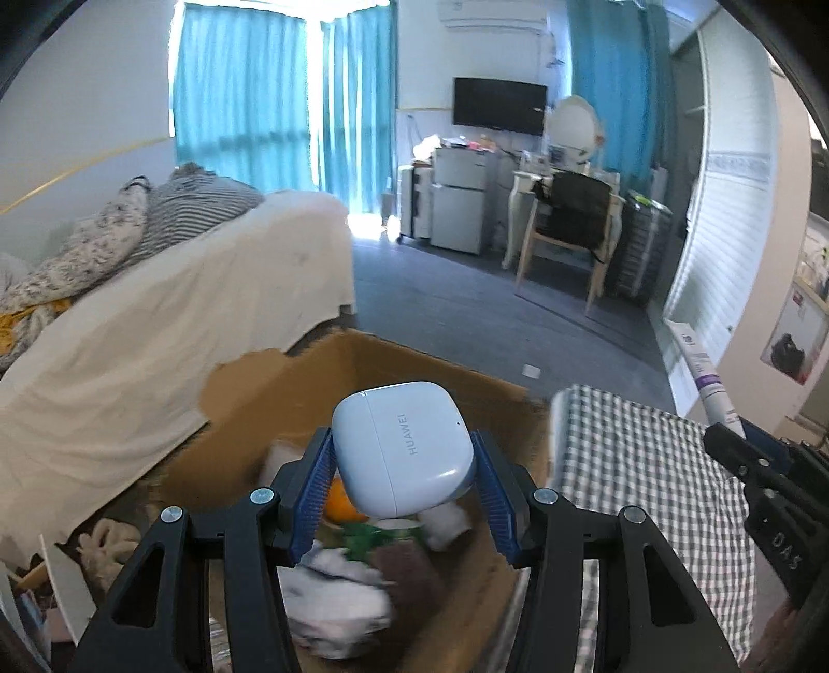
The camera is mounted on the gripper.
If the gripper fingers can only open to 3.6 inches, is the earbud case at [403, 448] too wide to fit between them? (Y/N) N
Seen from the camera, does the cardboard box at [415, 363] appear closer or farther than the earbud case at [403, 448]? farther
